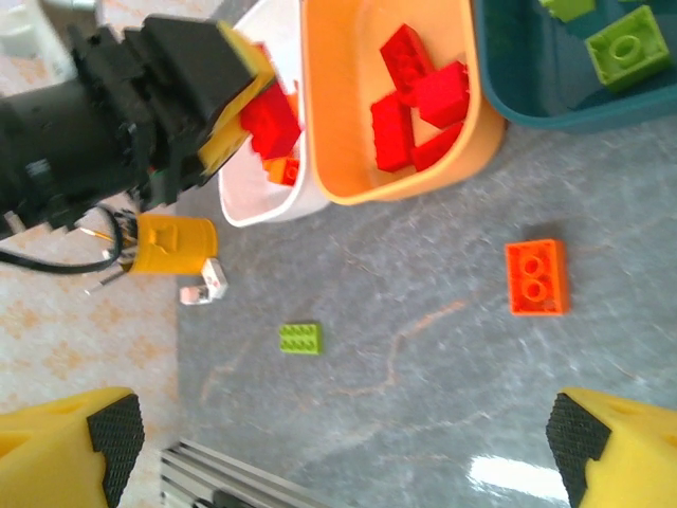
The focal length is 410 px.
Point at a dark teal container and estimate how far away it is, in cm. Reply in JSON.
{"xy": [540, 79], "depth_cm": 28.7}
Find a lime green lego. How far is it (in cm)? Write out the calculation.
Pixel: (628, 52)
Endpoints: (614, 23), (643, 80)
Span in pixels = √((643 − 614)² + (80 − 23)²) = 64 px
Real span ≈ 3.7 cm
Depth = focal length × real span / span in pixels = 410 × 3.7 / 64 = 23.7 cm
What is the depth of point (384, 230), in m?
0.393
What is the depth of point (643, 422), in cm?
7.2
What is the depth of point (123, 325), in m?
0.740
